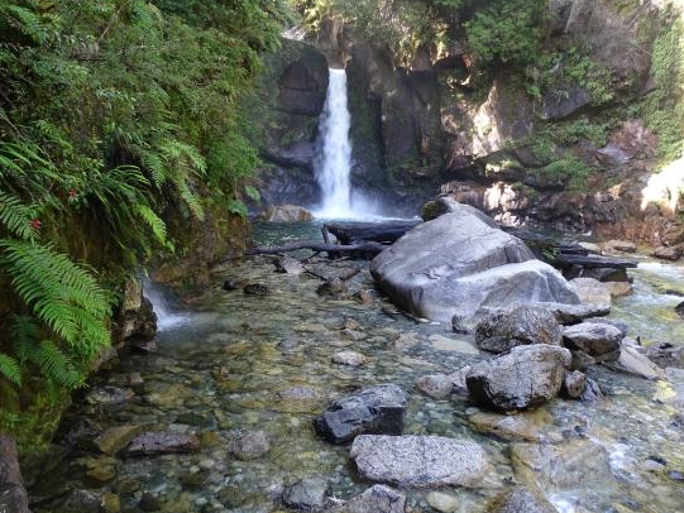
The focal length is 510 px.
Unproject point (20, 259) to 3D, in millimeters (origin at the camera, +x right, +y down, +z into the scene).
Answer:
(-1645, 16, 2599)

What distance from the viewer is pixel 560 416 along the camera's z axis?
423cm

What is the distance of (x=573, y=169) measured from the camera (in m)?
19.9

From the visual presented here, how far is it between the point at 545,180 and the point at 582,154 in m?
1.73

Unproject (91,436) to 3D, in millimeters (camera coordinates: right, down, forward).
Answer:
(-1723, 1239, 3511)

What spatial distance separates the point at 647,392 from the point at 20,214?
529 cm

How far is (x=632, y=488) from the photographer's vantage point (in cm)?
328

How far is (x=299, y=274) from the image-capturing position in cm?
964

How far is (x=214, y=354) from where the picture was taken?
5.35 metres

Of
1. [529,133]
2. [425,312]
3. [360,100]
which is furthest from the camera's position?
[360,100]

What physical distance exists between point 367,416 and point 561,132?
20119 millimetres

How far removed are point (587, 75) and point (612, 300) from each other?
48.5ft

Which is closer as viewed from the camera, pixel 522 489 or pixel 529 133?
pixel 522 489

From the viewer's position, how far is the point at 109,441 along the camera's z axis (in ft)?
11.4

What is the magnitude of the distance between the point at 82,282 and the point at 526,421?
11.0 feet

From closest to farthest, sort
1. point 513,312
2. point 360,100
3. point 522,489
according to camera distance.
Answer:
point 522,489, point 513,312, point 360,100

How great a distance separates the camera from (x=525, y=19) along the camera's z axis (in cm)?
2040

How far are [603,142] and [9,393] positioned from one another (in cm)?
2179

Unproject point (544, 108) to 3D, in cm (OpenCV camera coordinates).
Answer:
(843, -619, 2125)

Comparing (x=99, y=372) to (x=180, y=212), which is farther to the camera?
(x=180, y=212)

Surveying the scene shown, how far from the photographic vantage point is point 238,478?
10.6 ft

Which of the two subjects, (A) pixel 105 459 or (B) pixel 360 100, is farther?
(B) pixel 360 100

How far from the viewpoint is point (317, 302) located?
773cm
